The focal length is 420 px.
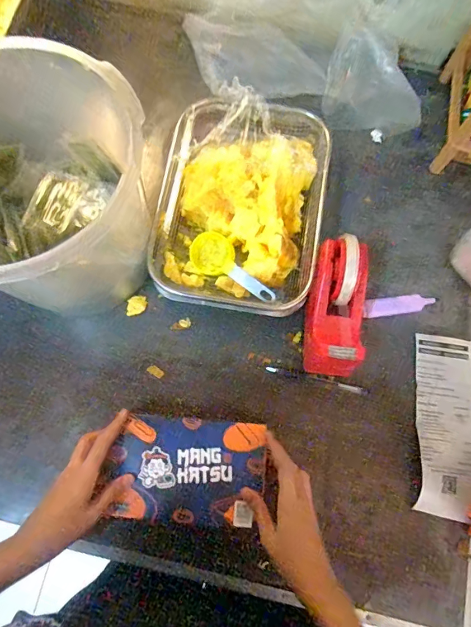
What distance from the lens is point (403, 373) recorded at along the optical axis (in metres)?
0.55

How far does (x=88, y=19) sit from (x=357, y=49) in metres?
0.41

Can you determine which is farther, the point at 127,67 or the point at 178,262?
the point at 127,67

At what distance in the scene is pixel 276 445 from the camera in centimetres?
47.1

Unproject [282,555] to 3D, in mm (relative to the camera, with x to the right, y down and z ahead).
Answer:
(47, 242, 414)

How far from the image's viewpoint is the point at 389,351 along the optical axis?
21.72 inches

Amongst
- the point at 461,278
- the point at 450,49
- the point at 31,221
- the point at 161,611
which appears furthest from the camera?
the point at 450,49

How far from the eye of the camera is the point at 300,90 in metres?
0.60

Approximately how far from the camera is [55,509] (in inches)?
16.29

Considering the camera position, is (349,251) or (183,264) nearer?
(349,251)

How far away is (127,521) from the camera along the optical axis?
1.471 ft

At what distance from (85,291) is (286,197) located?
30.1 cm

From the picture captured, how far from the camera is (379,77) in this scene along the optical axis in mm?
584

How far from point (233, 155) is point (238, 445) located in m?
0.37

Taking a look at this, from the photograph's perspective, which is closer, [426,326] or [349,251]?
[349,251]

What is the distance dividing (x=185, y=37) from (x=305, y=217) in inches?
13.38

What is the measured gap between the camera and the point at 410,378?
54.3 centimetres

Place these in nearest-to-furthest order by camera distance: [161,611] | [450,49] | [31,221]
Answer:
1. [161,611]
2. [31,221]
3. [450,49]

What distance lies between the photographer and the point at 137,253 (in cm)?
56.1

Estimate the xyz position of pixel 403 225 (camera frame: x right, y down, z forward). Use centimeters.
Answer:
(24.6, -12.9, 60.9)

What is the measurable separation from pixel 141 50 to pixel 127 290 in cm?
39.6

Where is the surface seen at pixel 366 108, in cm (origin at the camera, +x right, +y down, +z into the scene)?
(19.0, -29.9, 60.3)

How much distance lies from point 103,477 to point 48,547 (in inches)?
3.08
